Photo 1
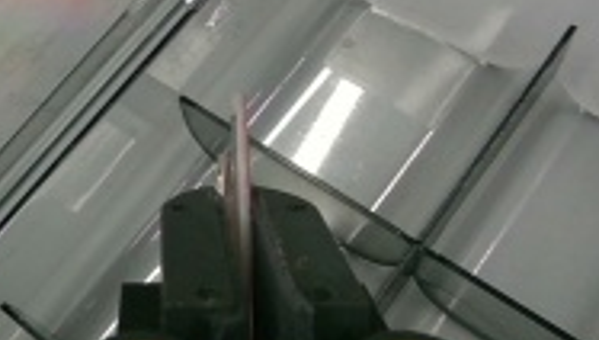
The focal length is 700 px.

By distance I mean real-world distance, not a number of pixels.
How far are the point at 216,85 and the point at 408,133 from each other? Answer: About 4.9 cm
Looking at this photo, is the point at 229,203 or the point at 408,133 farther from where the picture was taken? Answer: The point at 408,133
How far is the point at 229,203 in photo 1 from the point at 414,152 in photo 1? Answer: About 8.0 cm
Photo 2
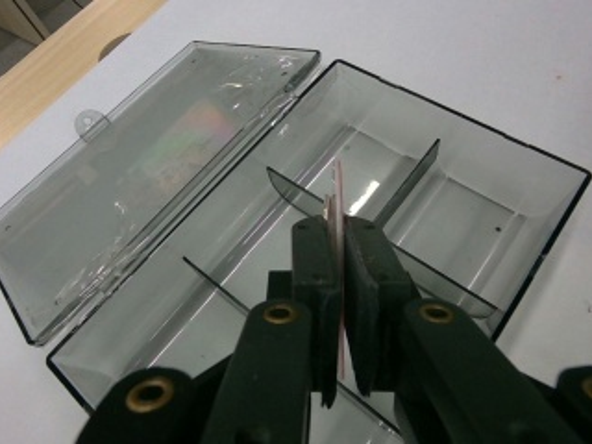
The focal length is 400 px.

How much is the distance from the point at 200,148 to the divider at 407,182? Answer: About 10.2 cm
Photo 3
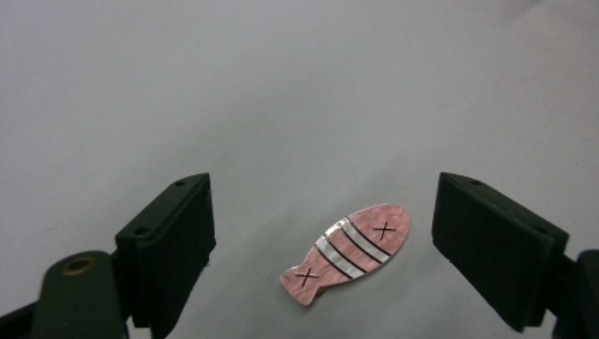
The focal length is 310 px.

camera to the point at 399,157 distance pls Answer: About 14.3 cm
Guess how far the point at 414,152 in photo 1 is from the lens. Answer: About 17.6 cm
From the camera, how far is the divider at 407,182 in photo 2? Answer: About 19.0 cm
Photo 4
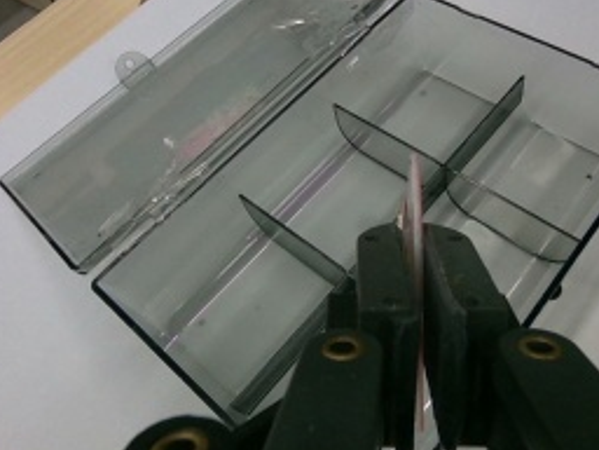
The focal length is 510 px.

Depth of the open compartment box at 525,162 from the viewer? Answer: About 21.9 cm
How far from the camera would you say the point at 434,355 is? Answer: About 8.4 cm
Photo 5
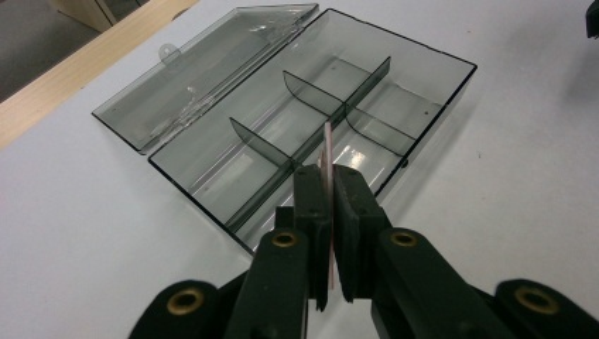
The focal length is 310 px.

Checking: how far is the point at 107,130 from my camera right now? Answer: About 26.4 cm
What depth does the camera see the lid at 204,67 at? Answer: About 28.7 cm
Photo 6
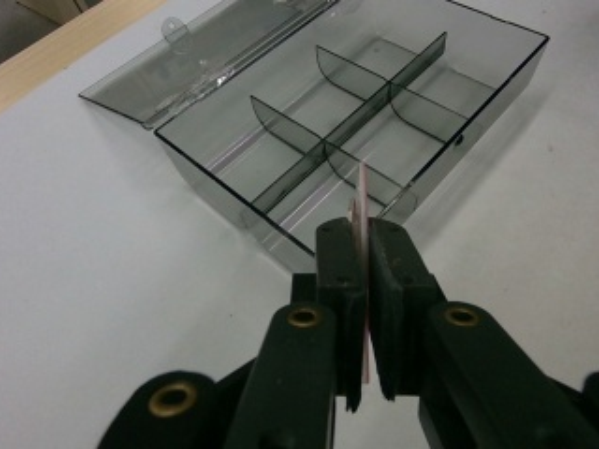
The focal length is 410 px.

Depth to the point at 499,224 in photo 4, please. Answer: About 19.8 cm
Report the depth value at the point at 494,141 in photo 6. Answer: About 23.7 cm
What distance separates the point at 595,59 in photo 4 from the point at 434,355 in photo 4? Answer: About 22.7 cm
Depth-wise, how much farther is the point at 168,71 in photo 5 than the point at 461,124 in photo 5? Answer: About 5.9 cm
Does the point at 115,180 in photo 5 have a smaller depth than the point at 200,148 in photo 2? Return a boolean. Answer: False
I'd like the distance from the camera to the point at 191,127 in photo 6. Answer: About 23.0 cm
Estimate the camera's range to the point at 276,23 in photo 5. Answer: About 26.6 cm
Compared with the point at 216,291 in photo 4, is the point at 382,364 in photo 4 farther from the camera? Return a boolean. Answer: False
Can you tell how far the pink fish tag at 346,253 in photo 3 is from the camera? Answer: About 12.4 cm
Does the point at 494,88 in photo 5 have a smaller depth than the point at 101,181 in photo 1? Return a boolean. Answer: False
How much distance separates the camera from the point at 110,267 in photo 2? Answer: About 16.2 cm
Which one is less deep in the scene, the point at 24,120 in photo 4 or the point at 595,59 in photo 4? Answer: The point at 595,59 in photo 4
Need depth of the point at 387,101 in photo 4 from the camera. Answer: About 25.2 cm
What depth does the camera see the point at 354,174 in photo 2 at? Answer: About 22.0 cm
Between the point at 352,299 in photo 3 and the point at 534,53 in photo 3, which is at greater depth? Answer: The point at 534,53 in photo 3
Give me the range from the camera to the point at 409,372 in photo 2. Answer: About 7.0 cm
